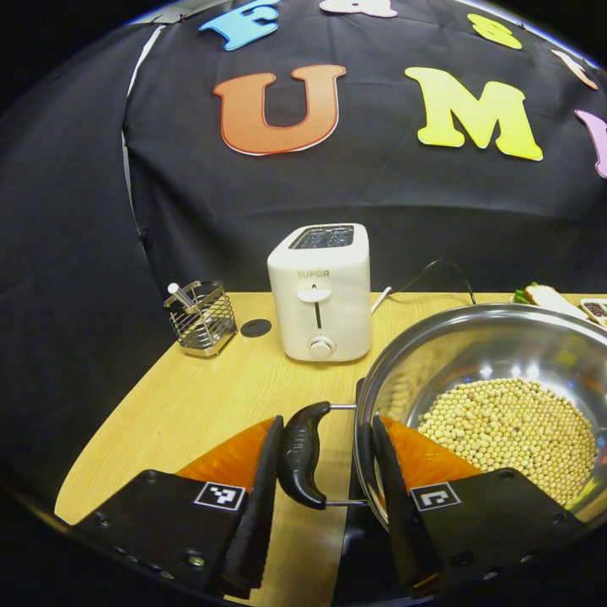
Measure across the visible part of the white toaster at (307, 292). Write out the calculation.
True size ≈ 11.2 cm
Endpoints: (273, 294), (369, 291)
Size in the image = √((369 − 273)² + (294 − 291)²) = 96 px
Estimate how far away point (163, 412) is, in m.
0.259
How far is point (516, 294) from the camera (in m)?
0.463
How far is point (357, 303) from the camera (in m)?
0.312
